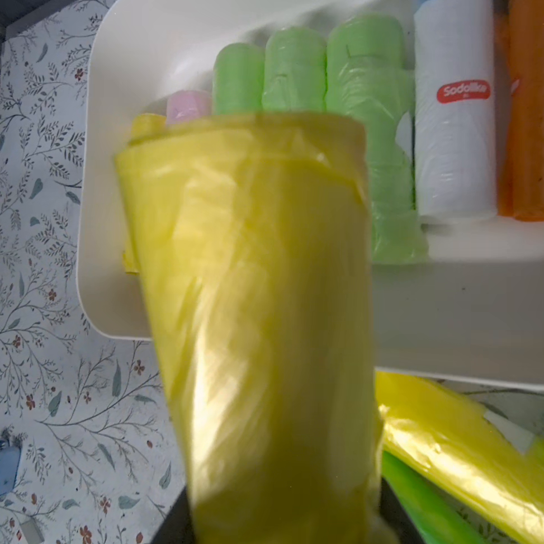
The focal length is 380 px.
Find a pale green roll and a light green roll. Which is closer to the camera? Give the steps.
Pale green roll: pixel (371, 83), depth ≈ 22.5 cm
Light green roll: pixel (296, 46), depth ≈ 24.9 cm
Compare the depths: 22.5 < 24.9
Answer: pale green roll
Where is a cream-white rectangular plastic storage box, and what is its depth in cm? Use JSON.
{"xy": [535, 304], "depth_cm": 21.8}
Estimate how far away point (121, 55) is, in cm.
31.7
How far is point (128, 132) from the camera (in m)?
0.328
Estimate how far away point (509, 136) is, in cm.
20.4
